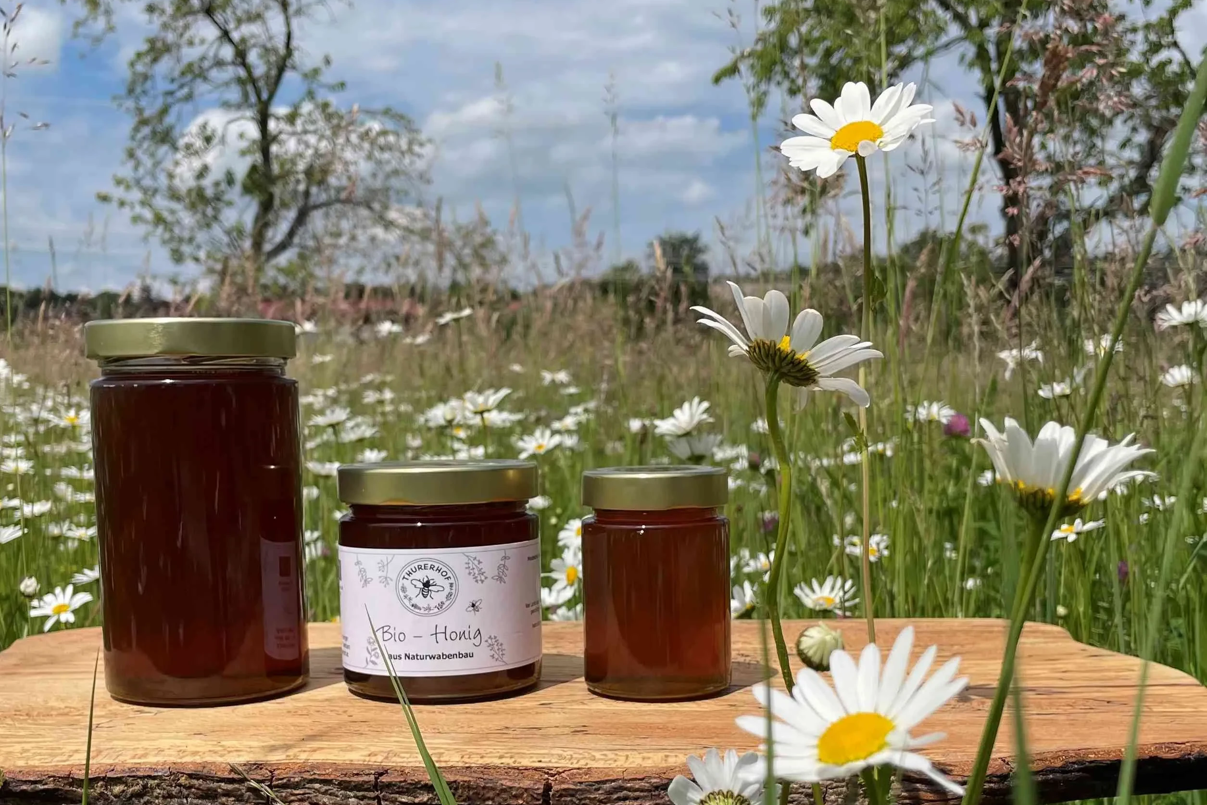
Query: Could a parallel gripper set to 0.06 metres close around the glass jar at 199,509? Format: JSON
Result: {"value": false}
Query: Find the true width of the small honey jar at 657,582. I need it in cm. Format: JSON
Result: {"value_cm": 5.6}
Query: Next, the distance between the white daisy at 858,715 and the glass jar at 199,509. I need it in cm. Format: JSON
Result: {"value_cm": 30.0}
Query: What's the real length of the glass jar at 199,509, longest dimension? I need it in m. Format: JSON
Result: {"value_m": 0.148}
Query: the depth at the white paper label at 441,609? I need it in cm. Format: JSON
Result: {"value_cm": 64.8}
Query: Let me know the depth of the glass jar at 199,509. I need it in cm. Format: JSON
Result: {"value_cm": 66.0}
